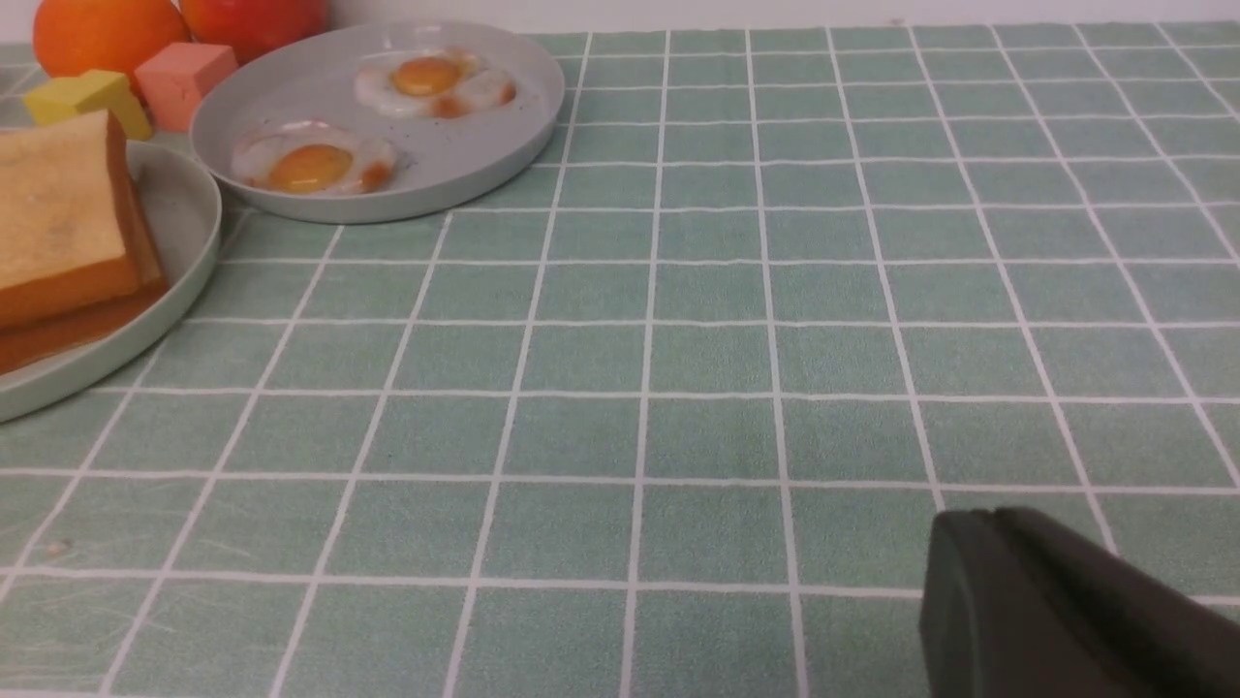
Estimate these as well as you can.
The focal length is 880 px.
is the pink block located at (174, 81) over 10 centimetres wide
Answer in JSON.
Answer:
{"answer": false}
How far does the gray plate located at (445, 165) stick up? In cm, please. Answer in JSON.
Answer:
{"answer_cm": 2.2}
